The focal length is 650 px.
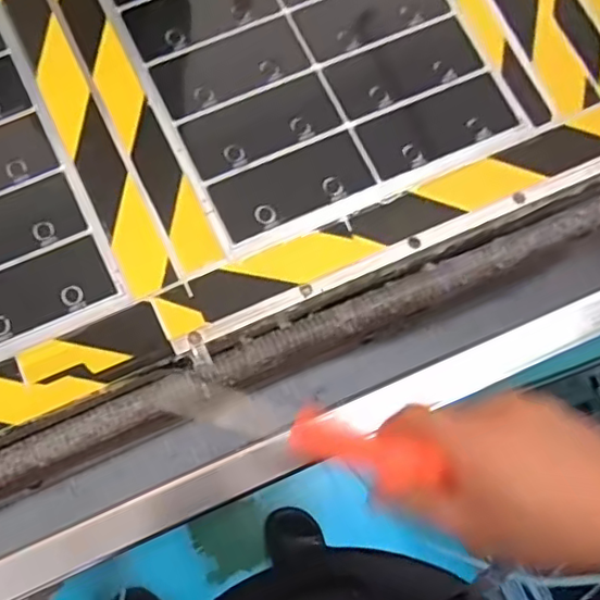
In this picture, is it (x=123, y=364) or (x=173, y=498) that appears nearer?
(x=123, y=364)

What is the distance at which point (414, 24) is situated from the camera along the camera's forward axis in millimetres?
640

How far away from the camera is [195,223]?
0.537m

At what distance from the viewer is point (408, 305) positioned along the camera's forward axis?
57.9 cm

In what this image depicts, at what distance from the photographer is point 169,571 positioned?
47.35 inches

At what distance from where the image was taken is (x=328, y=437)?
1.116 ft

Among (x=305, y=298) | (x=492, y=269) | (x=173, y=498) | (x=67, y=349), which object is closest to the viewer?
(x=67, y=349)

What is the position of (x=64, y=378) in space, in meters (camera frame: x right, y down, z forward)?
(-0.183, 0.061, 0.476)

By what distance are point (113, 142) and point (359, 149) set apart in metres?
0.207

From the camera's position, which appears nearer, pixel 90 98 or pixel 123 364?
pixel 123 364

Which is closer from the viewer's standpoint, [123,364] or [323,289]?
[123,364]

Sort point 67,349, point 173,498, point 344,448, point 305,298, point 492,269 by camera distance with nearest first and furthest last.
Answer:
1. point 344,448
2. point 67,349
3. point 305,298
4. point 492,269
5. point 173,498

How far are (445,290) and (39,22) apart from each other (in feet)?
1.376

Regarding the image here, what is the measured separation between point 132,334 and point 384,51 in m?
0.334

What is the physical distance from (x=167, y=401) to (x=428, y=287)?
241mm

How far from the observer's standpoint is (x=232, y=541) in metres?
1.240

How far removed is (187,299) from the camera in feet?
1.703

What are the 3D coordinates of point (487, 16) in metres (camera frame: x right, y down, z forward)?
(0.153, -0.240, 0.649)

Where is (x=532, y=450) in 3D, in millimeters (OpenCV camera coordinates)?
(109, 75, 334)

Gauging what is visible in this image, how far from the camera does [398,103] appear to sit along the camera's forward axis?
1.976 feet

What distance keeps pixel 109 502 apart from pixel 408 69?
1.668 feet

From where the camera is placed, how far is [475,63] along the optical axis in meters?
0.636

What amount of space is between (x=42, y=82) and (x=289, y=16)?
0.730ft
